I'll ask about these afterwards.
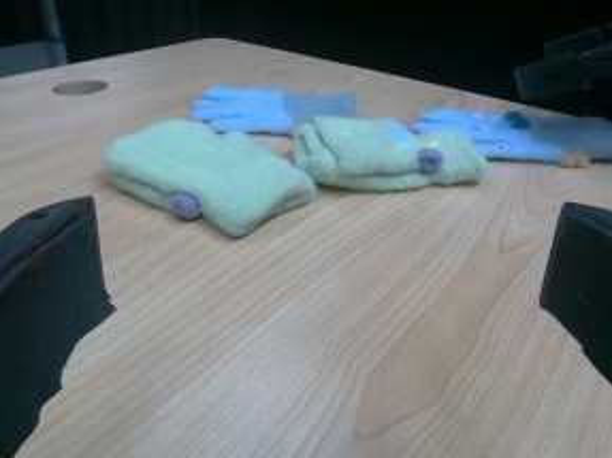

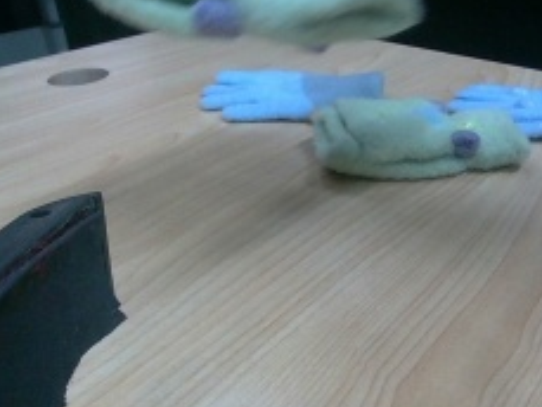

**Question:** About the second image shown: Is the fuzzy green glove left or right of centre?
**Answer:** right

